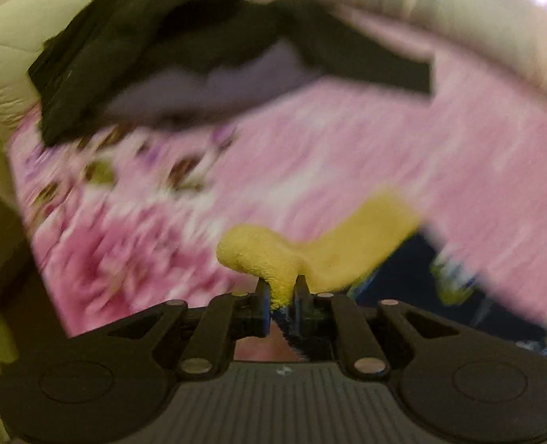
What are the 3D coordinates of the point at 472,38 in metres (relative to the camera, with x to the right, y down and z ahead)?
(0.358, -0.329, 0.373)

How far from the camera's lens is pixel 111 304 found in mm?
257

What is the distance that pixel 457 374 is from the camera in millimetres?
52

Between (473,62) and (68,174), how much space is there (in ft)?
2.290

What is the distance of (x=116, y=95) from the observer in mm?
340

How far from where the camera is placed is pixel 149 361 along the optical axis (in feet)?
0.201

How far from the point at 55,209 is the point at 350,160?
37.7 centimetres

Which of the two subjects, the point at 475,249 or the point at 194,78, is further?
the point at 194,78

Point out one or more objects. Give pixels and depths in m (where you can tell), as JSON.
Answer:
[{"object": "yellow cuff", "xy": [328, 246]}, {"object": "pink floral blanket", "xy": [467, 162], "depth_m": 0.298}, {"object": "pale rolled bolster", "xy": [487, 35], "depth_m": 0.350}]

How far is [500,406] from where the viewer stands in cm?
3.8

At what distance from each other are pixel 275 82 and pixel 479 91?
32.7 centimetres

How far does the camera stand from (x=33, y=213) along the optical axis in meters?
0.324

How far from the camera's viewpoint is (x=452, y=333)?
0.070 metres

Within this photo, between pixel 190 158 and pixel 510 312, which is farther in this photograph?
pixel 190 158

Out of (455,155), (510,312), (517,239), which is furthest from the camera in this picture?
(455,155)

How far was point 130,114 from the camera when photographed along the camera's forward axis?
35.1 centimetres

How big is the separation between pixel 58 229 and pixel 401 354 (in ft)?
1.266

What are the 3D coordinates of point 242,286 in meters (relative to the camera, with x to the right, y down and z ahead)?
(-0.028, 0.057, 0.256)
